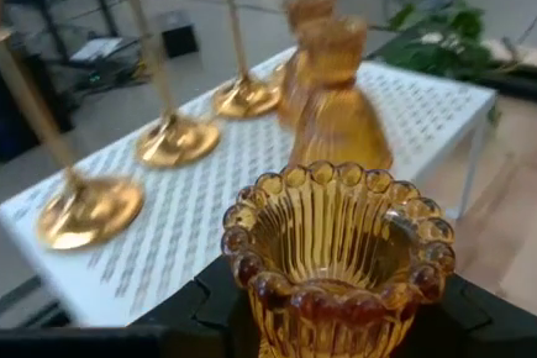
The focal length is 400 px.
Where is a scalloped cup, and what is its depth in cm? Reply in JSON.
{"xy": [336, 242], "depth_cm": 10.2}
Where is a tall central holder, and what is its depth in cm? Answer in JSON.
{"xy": [180, 141], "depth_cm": 29.6}
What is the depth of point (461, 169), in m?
0.45
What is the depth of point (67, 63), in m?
2.99
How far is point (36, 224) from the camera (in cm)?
25.8
